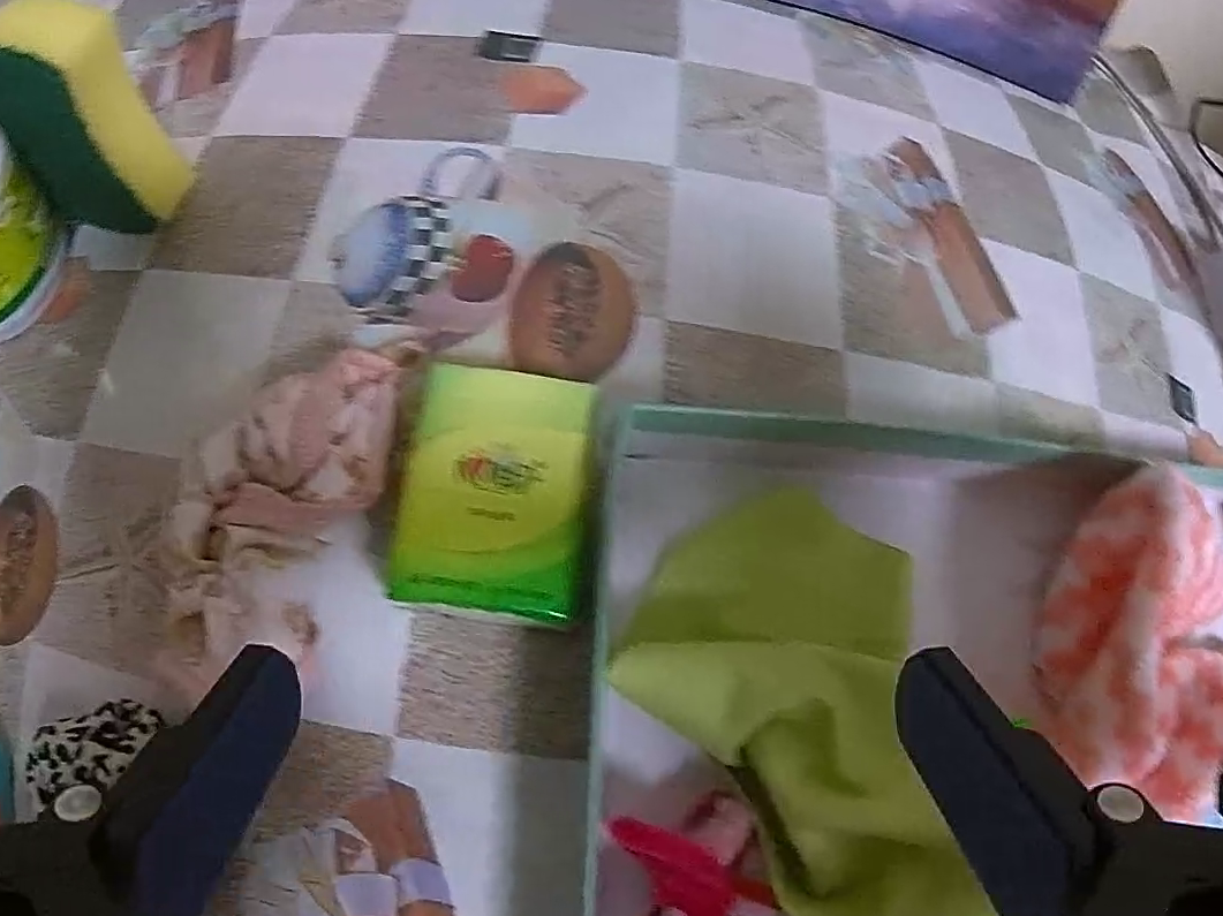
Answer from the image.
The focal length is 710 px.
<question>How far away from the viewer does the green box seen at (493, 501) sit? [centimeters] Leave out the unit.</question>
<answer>17.2</answer>
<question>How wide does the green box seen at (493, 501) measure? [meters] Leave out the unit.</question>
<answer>0.048</answer>
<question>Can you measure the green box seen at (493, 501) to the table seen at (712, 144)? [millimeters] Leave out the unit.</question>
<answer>168</answer>
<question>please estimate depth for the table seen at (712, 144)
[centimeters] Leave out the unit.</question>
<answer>25.1</answer>
